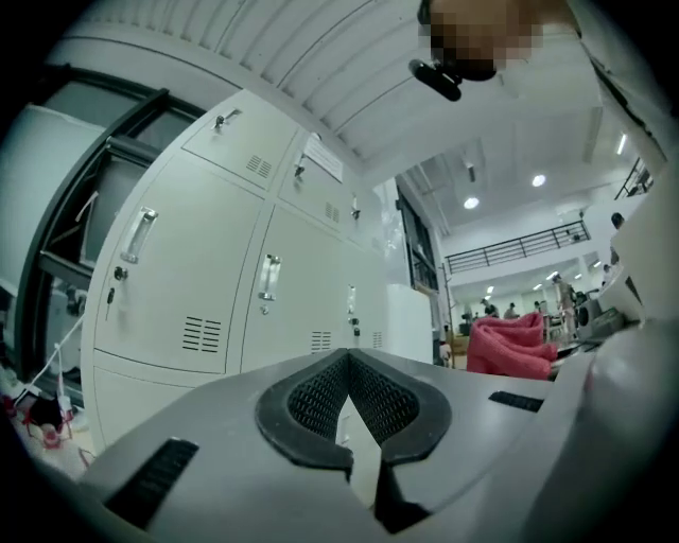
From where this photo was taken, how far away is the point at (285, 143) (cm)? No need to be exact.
Estimated at 49cm.
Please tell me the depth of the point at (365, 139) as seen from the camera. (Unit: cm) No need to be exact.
Its depth is about 146cm.
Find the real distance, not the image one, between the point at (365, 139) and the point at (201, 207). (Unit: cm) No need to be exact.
186cm or so.
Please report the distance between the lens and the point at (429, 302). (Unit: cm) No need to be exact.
Roughly 104cm from the viewpoint.
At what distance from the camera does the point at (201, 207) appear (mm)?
The depth is 275mm.
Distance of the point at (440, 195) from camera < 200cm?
no
